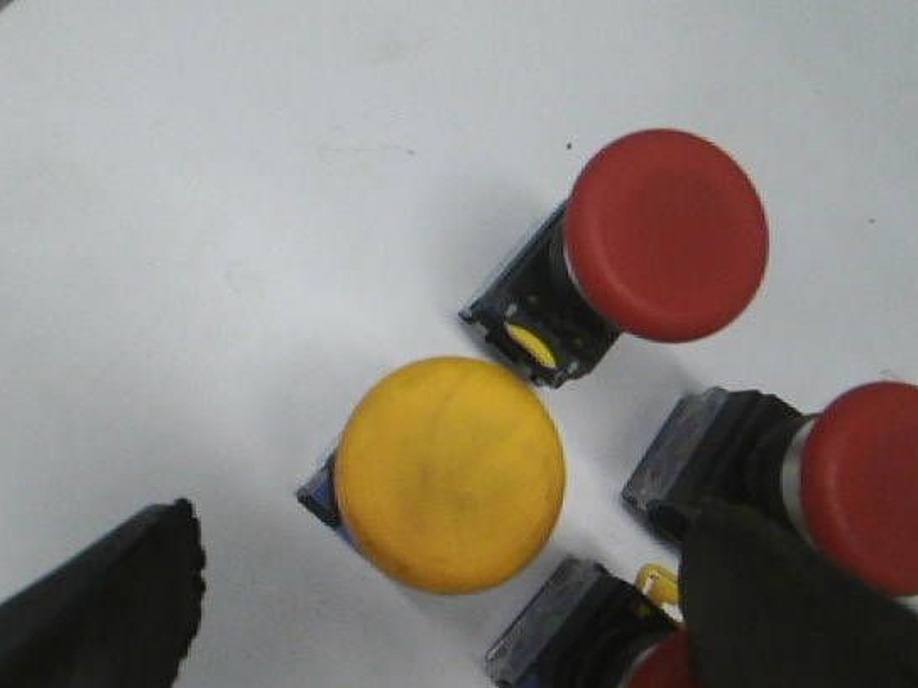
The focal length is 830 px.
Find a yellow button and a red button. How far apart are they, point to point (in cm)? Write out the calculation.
Yellow button: at (450, 460), depth ≈ 13.3 cm
Red button: at (665, 215), depth ≈ 14.7 cm
Offset across the image ≈ 5.7 cm
Depth offset = 14.7 - 13.3 = 1.4 cm
Distance = √(offset across the image² + depth offset²) = √(5.7² + 1.4²) = 5.9 cm
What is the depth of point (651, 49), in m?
0.236
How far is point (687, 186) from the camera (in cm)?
14.9
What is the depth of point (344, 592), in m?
0.199
